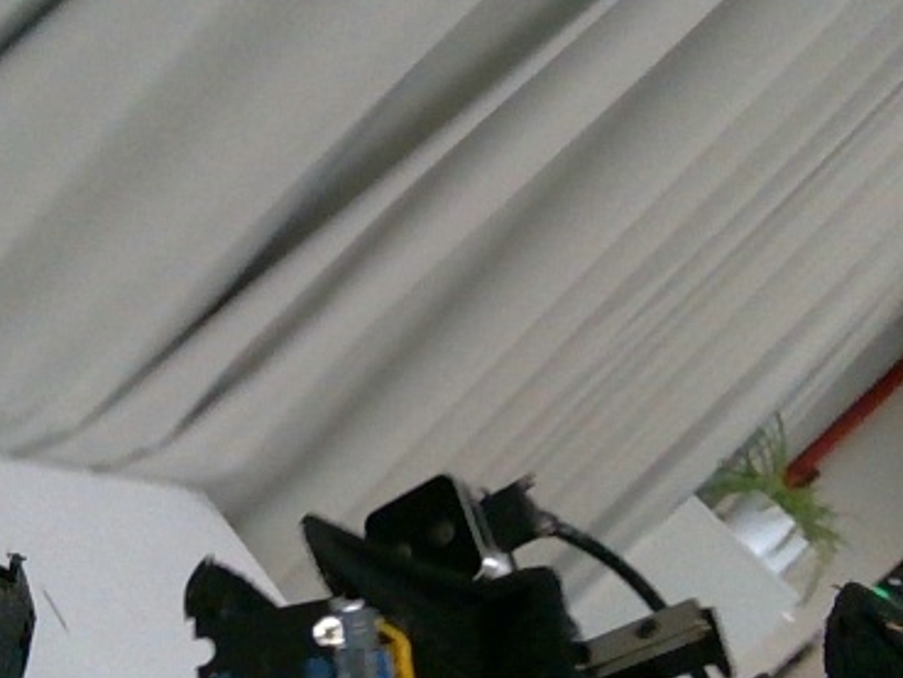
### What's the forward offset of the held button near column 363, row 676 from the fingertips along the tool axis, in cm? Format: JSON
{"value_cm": 8.1}

